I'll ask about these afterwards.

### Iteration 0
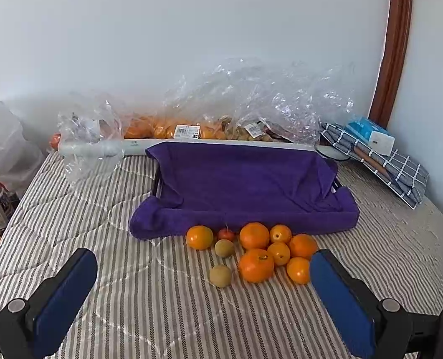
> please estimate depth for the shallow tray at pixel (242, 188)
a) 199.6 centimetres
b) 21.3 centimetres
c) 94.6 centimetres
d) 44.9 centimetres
d)
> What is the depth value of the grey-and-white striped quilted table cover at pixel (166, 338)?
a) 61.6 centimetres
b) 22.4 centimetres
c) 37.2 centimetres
b)
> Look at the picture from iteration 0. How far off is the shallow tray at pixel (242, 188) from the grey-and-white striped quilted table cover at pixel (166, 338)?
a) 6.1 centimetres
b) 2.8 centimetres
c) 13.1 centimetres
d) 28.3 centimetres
d)

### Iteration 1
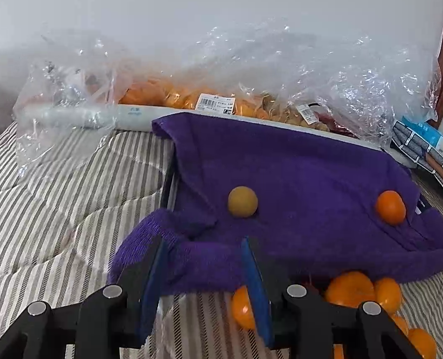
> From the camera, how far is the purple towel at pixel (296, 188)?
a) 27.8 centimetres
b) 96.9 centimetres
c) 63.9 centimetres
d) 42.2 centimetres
a)
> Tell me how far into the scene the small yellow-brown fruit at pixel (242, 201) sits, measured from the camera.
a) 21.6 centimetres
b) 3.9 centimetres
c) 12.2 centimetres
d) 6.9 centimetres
a)

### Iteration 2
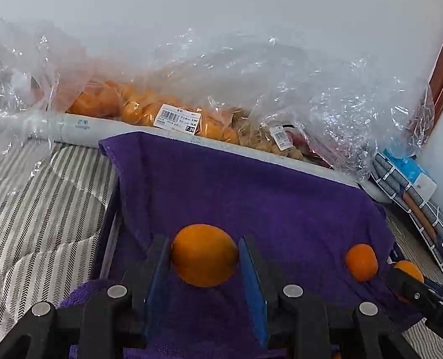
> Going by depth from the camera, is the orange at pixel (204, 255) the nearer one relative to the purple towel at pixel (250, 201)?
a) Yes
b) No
a)
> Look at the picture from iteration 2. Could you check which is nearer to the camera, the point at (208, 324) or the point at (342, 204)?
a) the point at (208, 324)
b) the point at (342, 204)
a)
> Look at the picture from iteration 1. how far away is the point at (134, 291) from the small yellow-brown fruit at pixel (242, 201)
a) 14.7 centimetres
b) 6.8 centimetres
a)
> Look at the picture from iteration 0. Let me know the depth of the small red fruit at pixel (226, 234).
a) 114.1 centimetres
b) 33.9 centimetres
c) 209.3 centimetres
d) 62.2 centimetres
b)
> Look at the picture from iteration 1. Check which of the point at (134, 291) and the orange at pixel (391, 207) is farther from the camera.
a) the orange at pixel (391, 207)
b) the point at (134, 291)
a)
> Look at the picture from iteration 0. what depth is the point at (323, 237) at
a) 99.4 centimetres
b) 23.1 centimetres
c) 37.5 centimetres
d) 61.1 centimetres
c)
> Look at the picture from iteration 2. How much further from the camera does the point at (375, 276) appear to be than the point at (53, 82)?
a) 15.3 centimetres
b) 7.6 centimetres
b)
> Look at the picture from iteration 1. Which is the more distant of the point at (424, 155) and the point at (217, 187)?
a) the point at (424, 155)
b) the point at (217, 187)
a)
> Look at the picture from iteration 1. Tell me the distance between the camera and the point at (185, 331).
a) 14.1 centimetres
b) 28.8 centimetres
a)
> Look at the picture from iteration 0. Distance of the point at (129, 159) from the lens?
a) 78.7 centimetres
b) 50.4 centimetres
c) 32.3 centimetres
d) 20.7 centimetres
b)
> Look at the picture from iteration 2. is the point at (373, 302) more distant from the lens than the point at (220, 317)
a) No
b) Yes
b)
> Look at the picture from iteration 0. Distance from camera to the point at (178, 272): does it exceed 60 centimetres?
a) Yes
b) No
b)
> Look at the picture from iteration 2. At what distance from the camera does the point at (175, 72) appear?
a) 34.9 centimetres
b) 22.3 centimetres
a)
